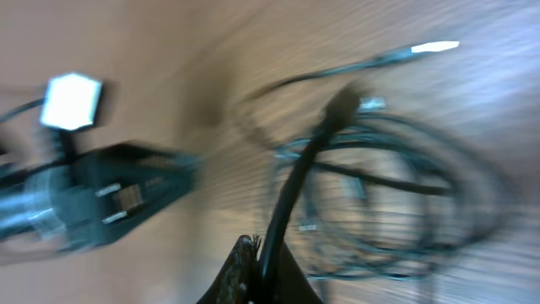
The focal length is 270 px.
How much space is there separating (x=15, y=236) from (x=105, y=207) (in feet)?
0.28

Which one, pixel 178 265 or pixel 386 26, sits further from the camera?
pixel 178 265

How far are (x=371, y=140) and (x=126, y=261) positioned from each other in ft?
2.10

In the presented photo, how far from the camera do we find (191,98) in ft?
1.22

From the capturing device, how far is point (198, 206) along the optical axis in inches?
15.57

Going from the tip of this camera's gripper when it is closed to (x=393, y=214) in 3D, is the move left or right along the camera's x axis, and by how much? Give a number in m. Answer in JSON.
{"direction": "right", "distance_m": 0.098}

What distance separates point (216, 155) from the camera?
0.35m

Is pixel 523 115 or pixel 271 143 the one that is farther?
pixel 271 143

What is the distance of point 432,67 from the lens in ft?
0.60

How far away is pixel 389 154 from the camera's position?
0.686ft

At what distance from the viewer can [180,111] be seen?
0.39m

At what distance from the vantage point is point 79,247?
0.629 feet

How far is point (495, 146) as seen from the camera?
0.17 meters

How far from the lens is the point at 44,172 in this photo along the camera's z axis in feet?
0.62

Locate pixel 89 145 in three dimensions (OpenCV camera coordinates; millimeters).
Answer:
(-459, -13, 702)

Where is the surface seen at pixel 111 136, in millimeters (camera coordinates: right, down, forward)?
(-337, -31, 588)

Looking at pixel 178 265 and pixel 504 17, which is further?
pixel 178 265

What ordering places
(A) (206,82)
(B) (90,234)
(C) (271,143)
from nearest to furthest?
(B) (90,234) → (C) (271,143) → (A) (206,82)

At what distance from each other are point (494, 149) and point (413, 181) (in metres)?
0.05

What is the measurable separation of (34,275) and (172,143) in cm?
67.7

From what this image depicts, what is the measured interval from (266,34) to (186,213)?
0.29 meters

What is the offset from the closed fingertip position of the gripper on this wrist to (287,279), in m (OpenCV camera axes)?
(0.005, -0.005, -0.031)

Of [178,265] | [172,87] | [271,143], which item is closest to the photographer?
[271,143]

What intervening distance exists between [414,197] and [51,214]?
0.26 m

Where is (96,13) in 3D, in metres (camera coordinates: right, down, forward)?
(-0.308, -0.247, 0.487)

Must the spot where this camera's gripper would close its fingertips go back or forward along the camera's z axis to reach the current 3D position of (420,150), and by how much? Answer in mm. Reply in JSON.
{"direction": "forward", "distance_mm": 100}

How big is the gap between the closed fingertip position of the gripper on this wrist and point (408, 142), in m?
0.15
